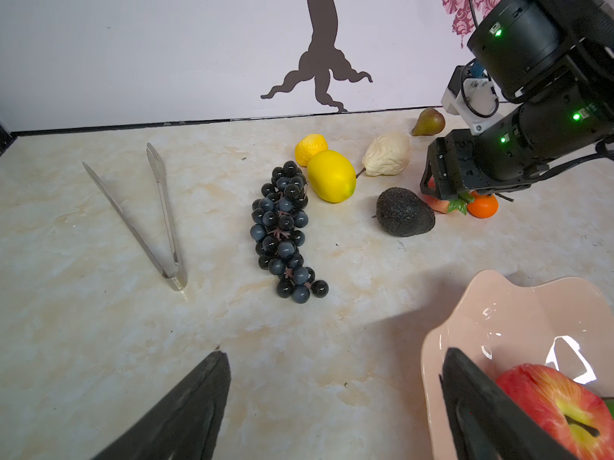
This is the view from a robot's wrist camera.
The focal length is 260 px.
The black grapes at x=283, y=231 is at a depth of 0.307 meters.
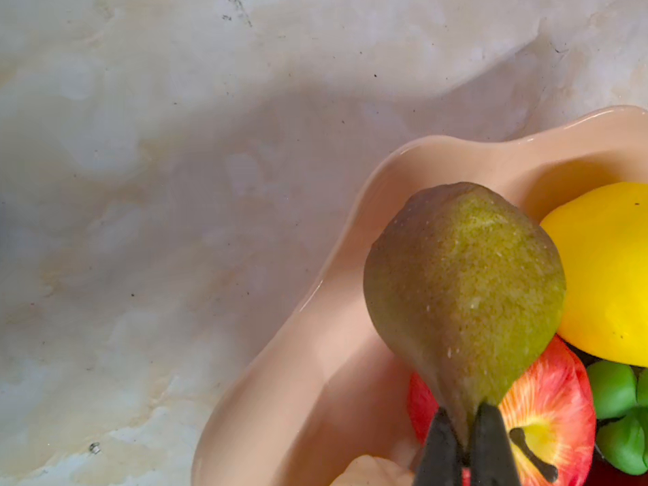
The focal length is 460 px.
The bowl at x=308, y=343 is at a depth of 0.169 meters.
